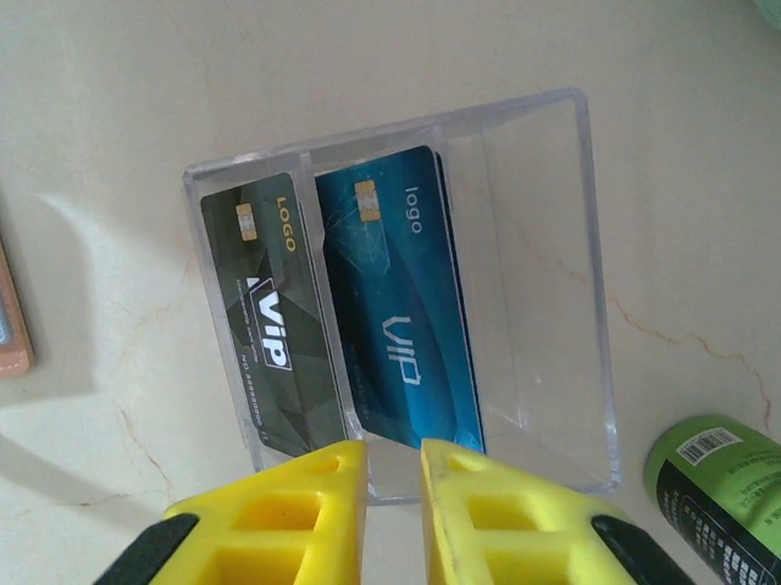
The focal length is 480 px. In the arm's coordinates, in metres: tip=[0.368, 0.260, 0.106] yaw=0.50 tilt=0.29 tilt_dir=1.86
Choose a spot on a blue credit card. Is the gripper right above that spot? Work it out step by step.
Blue credit card: pixel (386, 218)
Spot straight below the gripper: (383, 375)
Error right in the picture ≈ 0.000 m
Error up in the picture ≈ 0.047 m
Picture right, in the arm's axes = (cos(yaw), sin(yaw)) = (cos(0.50), sin(0.50)) = (0.878, 0.479)
Picture up, in the arm's axes = (-sin(yaw), cos(yaw)) = (-0.479, 0.878)
Move = error right × picture right + error up × picture up = 0.000 × (0.878, 0.479) + 0.047 × (-0.479, 0.878) = (-0.023, 0.041) m
Target = tip + move = (0.368, 0.260) + (-0.023, 0.041) = (0.345, 0.301) m
Length of the move = √((-0.023)² + 0.041²) = 0.047 m
Lined up (within 0.02 m)? 0.047 ≥ 0.02, so no
